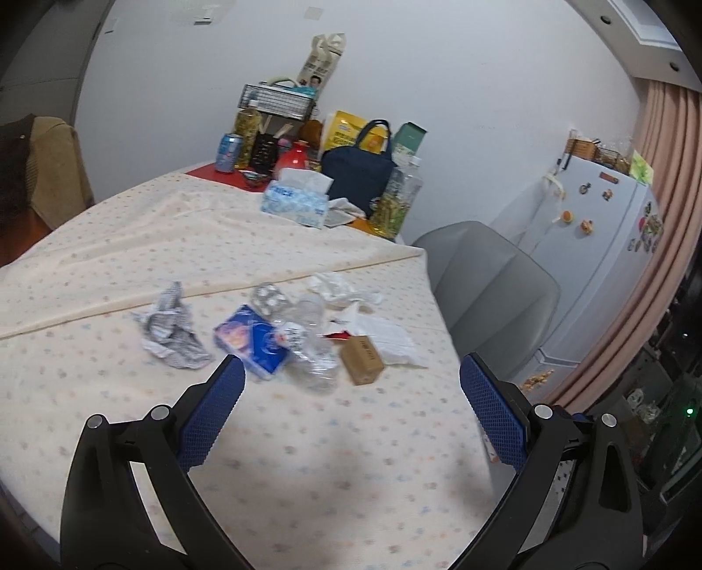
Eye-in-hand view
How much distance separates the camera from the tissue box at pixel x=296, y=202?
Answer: 52.2cm.
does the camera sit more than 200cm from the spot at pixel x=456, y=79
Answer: No.
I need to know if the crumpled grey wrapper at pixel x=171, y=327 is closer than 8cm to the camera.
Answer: No.
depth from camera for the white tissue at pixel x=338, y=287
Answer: 35.9cm.
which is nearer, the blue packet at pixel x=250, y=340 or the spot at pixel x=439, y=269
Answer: The blue packet at pixel x=250, y=340.
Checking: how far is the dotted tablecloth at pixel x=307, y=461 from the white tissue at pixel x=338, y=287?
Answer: 22.4cm.
